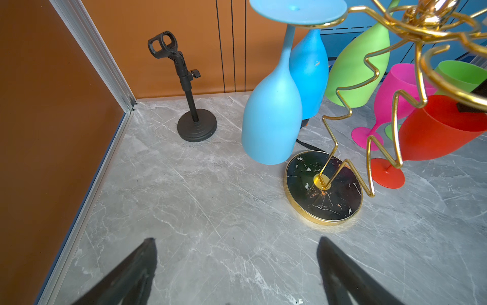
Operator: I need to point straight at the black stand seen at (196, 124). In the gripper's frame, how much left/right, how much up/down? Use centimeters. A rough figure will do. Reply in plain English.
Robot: The sideways and vertical offset from the gripper's axis to the black stand seen at (196, 124) is 11cm left and 6cm down.
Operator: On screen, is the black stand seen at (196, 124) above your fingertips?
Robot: Yes.
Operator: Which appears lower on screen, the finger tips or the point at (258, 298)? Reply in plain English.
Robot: The point at (258, 298) is lower in the 2D image.
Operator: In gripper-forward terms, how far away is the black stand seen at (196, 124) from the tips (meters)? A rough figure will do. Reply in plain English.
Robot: Along the tool axis, the black stand seen at (196, 124) sits beyond the tool tip by 0.38m.
